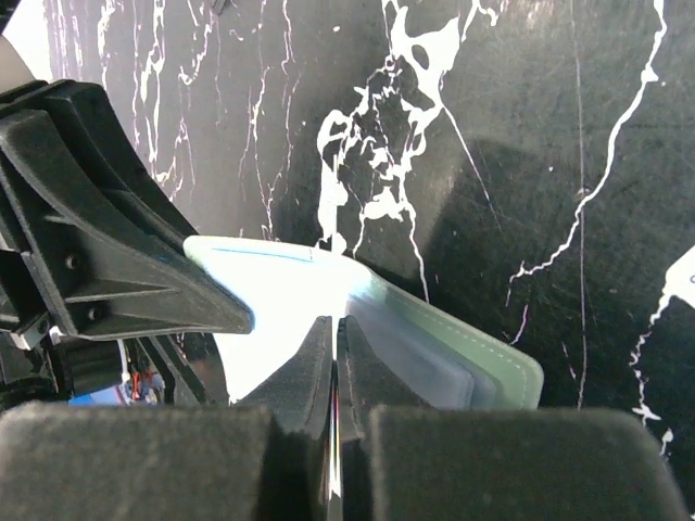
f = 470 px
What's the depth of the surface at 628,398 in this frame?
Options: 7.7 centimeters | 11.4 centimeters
11.4 centimeters

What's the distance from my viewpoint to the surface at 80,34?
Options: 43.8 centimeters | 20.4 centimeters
43.8 centimeters

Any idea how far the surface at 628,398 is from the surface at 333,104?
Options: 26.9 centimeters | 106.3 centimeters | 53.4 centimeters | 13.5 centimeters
13.5 centimeters

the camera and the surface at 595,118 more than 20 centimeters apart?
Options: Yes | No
No

